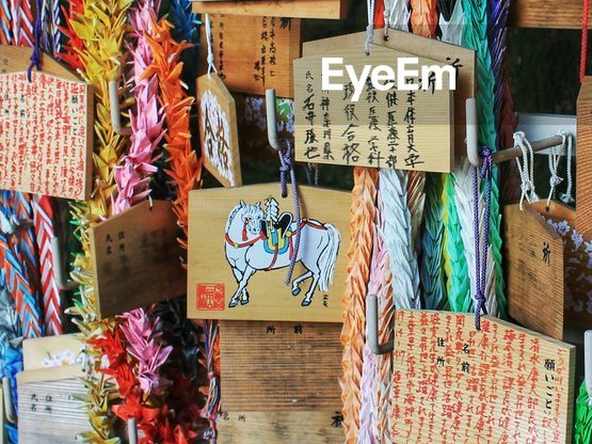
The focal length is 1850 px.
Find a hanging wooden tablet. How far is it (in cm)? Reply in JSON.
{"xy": [482, 393], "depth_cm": 140.3}
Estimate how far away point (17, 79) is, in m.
1.639
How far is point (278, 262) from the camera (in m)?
1.514
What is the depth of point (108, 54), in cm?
159.0
